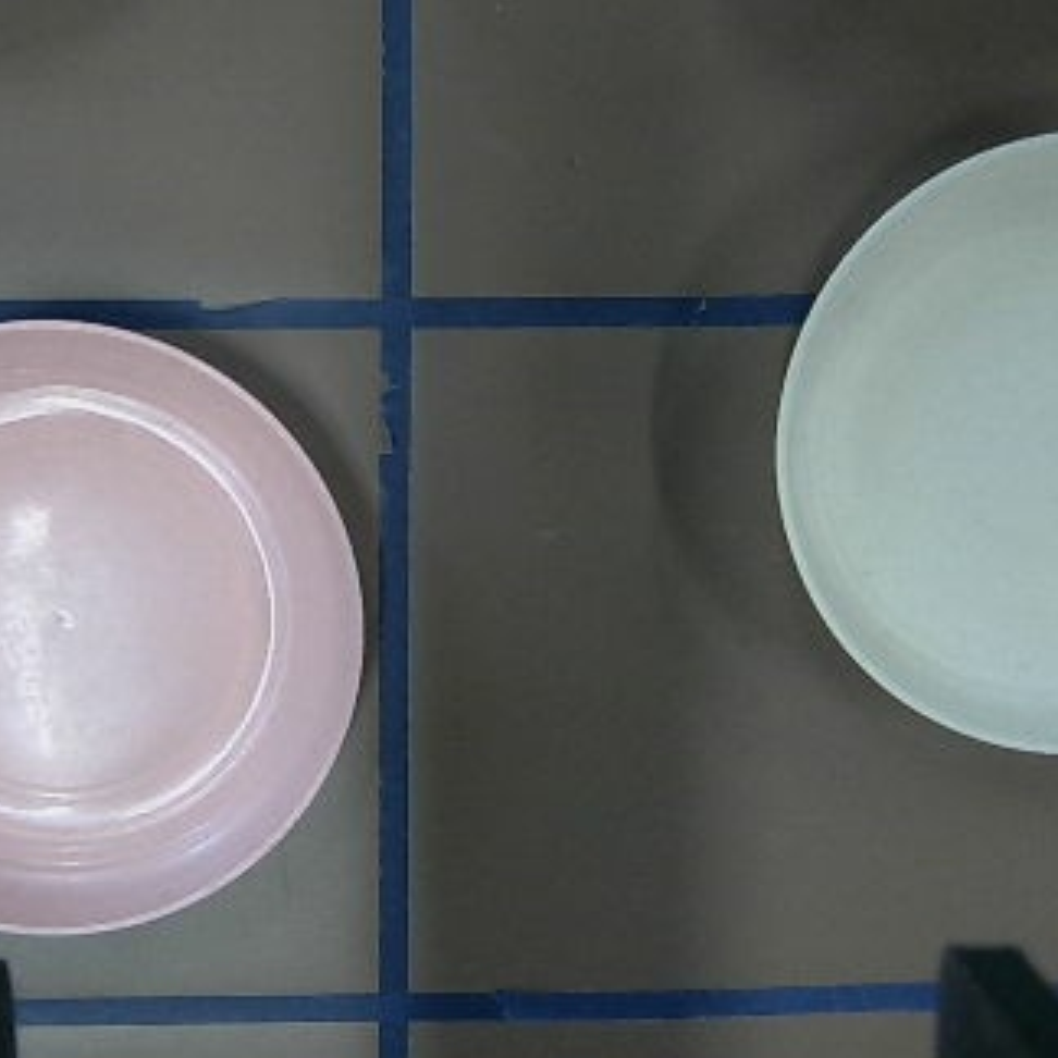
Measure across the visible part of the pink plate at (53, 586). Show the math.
Real size ≈ 20.3 cm
Edge pixels: (48, 324), (48, 932)
Size in the image = 932 − 324 = 608 px
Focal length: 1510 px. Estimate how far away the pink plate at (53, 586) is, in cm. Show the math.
Distance from the camera = focal length × real size ÷ size in the image = 1510 × 20.3 ÷ 608 = 50.4 cm
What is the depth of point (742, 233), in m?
0.499
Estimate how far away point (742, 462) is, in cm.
50.7
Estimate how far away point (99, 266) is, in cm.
49.9
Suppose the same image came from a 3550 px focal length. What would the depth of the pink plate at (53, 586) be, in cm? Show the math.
Distance from the camera = focal length × real size ÷ size in the image = 3550 × 20.3 ÷ 608 = 118.5 cm
